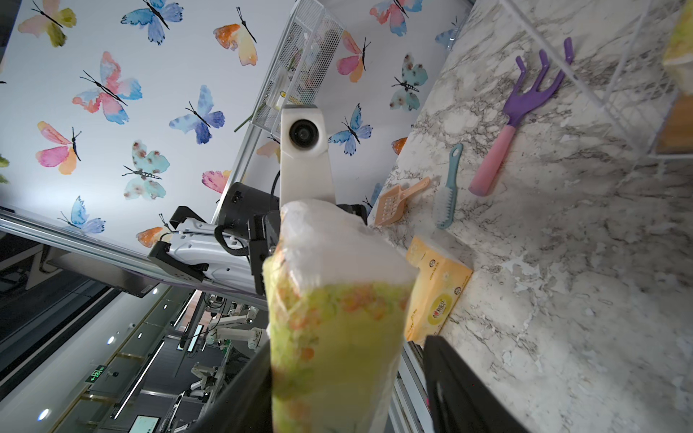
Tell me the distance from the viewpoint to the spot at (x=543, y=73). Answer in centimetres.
34.7
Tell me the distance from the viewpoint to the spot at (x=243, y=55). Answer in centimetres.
62.5
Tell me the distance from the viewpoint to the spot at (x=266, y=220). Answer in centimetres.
16.4
